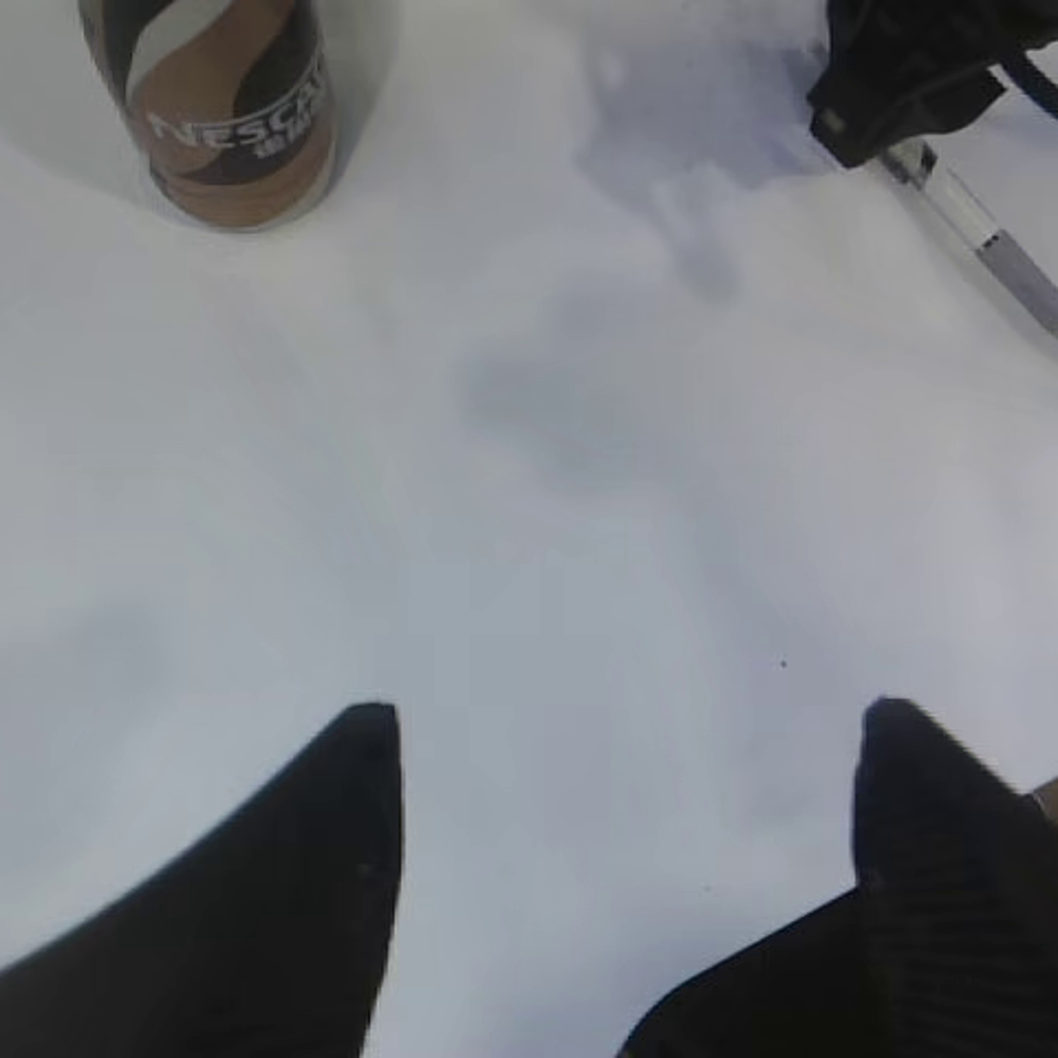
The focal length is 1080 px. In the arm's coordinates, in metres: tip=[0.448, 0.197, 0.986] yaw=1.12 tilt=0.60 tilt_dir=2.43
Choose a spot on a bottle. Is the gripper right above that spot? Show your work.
Bottle: pixel (217, 82)
Going straight down, the gripper lands at: (494, 741)
Gap right in the picture ≈ -0.078 m
Gap up in the picture ≈ 0.157 m
Picture right, in the arm's axes = (cos(yaw), sin(yaw)) = (cos(1.12), sin(1.12)) = (0.436, 0.900)
Picture up, in the arm's axes = (-sin(yaw), cos(yaw)) = (-0.900, 0.436)
Move = gap right × picture right + gap up × picture up = -0.078 × (0.436, 0.900) + 0.157 × (-0.900, 0.436) = (-0.175, -0.002) m
New position = tip + move = (0.448, 0.197) + (-0.175, -0.002) = (0.273, 0.195) m
Length of the move = √((-0.175)² + (-0.002)²) = 0.175 m
Lined up (within 0.02 m)? 0.175 ≥ 0.02, so no
